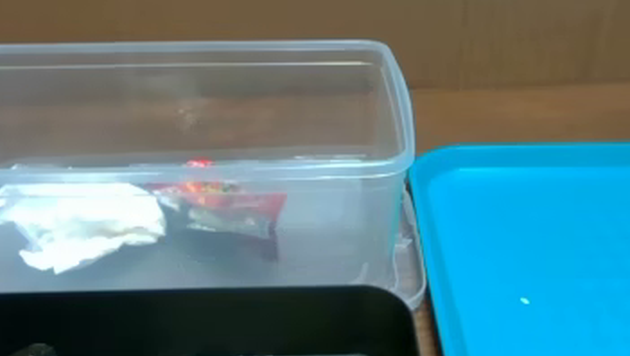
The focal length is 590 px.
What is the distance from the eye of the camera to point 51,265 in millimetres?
313

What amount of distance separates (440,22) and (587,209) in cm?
25.9

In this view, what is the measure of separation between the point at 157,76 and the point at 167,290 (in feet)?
0.679

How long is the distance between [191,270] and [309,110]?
0.613 ft

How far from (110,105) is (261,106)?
11.6 centimetres

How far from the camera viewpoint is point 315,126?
0.465m

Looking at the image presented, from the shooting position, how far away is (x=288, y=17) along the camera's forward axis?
0.580m

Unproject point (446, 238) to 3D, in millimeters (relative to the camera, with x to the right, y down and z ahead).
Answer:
(89, 41, 390)

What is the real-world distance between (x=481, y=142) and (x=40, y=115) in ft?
1.192

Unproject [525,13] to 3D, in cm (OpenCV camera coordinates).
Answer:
(21.4, -16.7, 58.0)

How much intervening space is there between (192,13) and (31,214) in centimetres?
33.7

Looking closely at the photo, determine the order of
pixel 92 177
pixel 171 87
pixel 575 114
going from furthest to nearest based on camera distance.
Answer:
pixel 575 114
pixel 171 87
pixel 92 177

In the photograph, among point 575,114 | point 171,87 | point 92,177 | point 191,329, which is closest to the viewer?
point 92,177

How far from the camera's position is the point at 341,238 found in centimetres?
30.0

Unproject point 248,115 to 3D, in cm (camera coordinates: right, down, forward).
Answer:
(-5.1, -4.9, 46.3)

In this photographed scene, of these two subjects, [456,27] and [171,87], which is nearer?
[171,87]

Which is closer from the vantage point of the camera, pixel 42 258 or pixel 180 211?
pixel 180 211

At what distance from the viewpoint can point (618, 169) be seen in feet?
1.495

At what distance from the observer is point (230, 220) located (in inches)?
11.47

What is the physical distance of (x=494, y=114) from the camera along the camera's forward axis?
557 mm

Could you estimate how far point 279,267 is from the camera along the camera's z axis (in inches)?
12.21

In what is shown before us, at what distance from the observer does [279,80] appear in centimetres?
44.2

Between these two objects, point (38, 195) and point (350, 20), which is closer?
point (38, 195)
